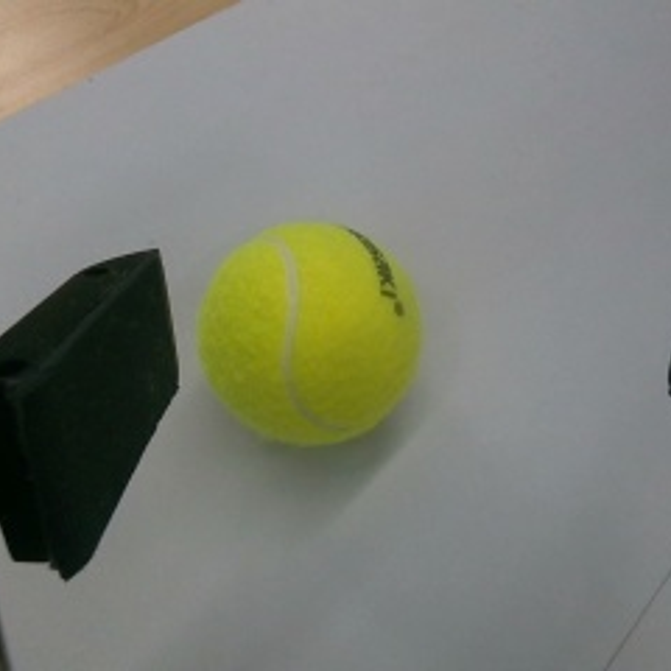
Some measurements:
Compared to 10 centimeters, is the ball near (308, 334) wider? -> nope
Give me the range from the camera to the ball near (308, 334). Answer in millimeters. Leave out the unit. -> 155
